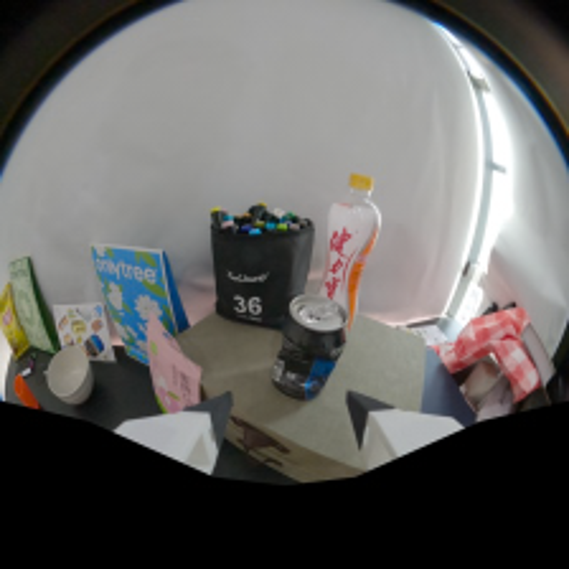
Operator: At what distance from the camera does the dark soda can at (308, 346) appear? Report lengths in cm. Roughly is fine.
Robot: About 18 centimeters
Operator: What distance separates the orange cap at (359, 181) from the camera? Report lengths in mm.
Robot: About 228 millimeters
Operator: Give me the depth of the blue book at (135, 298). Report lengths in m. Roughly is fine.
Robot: About 0.31 meters
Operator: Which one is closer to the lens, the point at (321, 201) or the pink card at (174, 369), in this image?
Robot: The pink card at (174, 369)
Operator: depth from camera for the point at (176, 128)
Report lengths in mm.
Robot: About 265 millimeters
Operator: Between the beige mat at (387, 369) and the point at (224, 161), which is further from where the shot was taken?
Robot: The point at (224, 161)
